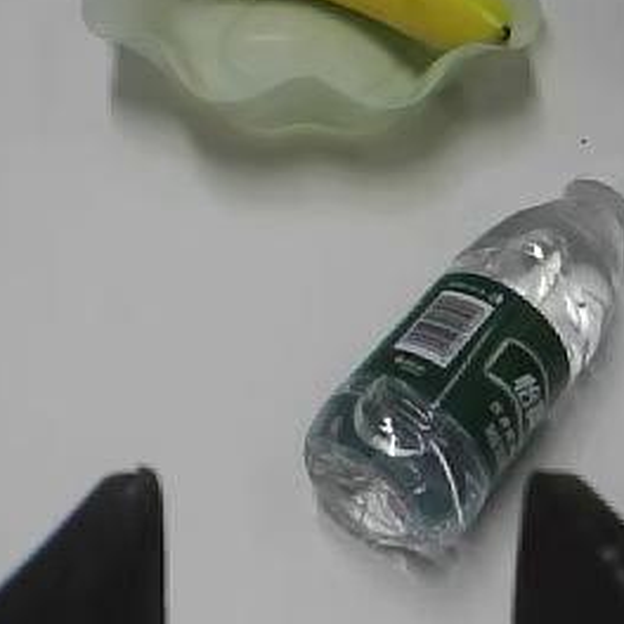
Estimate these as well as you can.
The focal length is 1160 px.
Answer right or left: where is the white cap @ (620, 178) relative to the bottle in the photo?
right
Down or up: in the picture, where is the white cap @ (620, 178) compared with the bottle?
up
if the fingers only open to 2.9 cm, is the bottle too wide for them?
yes
